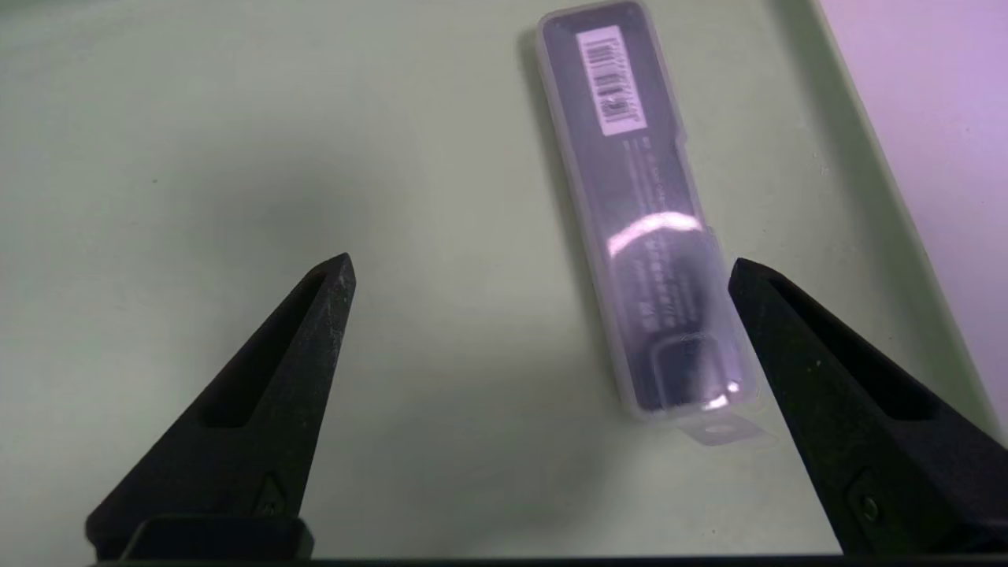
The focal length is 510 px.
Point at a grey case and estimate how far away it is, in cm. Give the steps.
Pixel: (642, 213)
Opposite edges: (583, 242), (702, 213)
Apparent span = √((702 - 583)² + (242 - 213)²) = 122 px
Actual span ≈ 3.5 cm
Distance from the camera = focal length × actual span / apparent span = 510 × 3.5 / 122 = 14.6 cm
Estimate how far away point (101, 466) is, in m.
0.15
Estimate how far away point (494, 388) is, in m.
0.15
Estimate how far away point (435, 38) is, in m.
0.17
